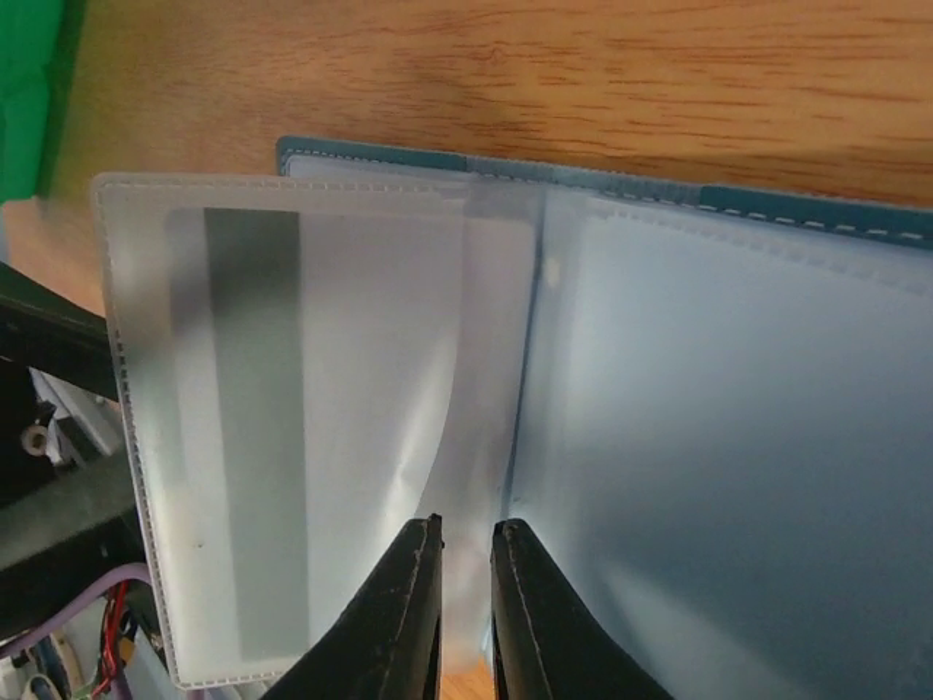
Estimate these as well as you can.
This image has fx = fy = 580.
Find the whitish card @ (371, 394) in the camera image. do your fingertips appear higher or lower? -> lower
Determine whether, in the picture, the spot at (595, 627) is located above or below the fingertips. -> below
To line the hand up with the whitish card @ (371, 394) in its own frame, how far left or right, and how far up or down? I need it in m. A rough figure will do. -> left 0.02 meters and up 0.02 meters
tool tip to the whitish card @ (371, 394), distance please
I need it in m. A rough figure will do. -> 0.03 meters
